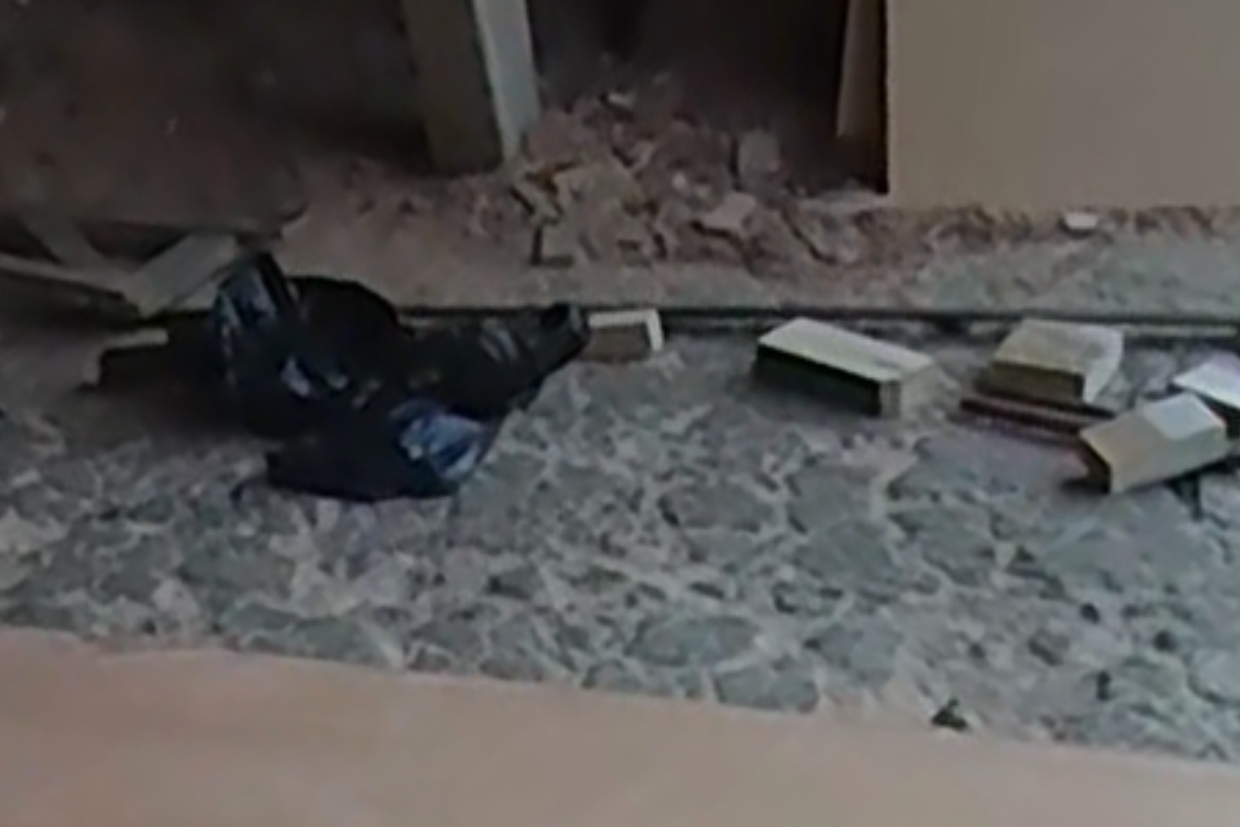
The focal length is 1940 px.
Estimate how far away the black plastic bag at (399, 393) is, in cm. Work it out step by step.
Edge pixels: (215, 299), (576, 358)
Actual span ≈ 27.3 cm
Span in the image = √((576 - 215)² + (358 - 299)²) = 366 px
Distance = focal length · actual span / span in the image = 1940 · 27.3 / 366 = 144.7 cm
